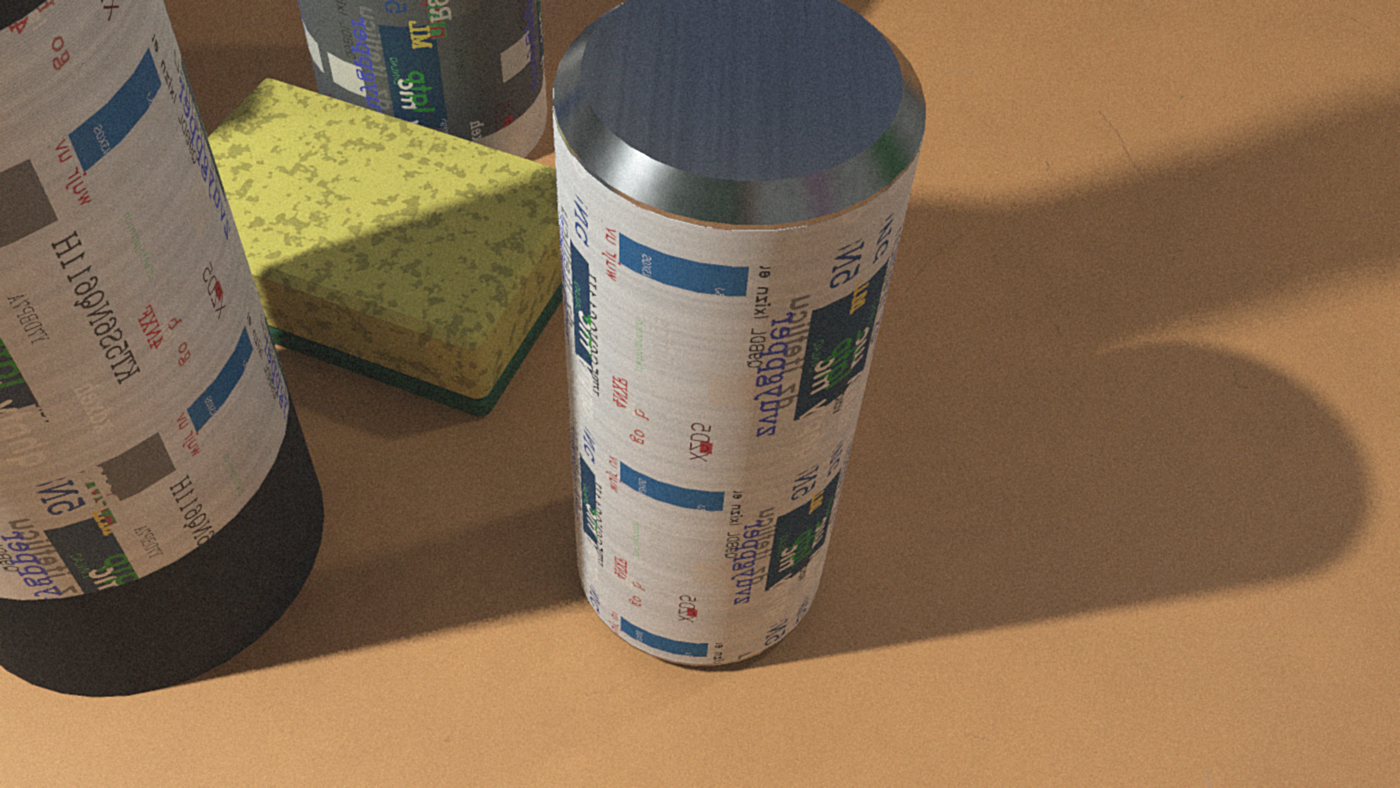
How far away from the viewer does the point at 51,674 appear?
256 millimetres

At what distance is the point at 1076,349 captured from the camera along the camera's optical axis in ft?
1.090

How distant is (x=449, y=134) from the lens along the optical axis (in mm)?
343

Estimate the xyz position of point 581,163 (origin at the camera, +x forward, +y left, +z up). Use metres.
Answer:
(0.177, 0.016, 0.031)

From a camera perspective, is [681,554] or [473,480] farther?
[473,480]

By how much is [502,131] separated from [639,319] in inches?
7.02

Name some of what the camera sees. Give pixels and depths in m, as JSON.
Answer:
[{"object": "can", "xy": [722, 301], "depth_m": 0.182}]

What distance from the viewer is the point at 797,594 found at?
0.261 meters

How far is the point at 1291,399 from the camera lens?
325mm

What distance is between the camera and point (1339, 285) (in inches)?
13.80

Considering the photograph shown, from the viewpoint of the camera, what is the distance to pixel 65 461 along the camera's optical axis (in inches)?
8.11

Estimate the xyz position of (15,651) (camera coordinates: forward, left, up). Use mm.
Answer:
(251, 131, -49)

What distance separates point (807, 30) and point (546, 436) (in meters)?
0.144

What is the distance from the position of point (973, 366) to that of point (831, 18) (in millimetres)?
152

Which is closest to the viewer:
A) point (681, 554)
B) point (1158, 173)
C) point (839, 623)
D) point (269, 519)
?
point (681, 554)

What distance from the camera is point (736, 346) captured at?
0.189 meters

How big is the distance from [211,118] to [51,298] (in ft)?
0.668
